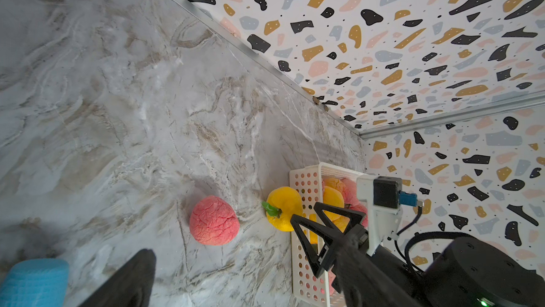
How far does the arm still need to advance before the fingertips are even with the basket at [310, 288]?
0.159 m
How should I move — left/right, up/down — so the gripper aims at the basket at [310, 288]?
0.116 m right, 0.308 m down
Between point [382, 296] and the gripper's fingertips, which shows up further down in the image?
point [382, 296]
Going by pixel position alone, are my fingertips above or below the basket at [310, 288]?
above
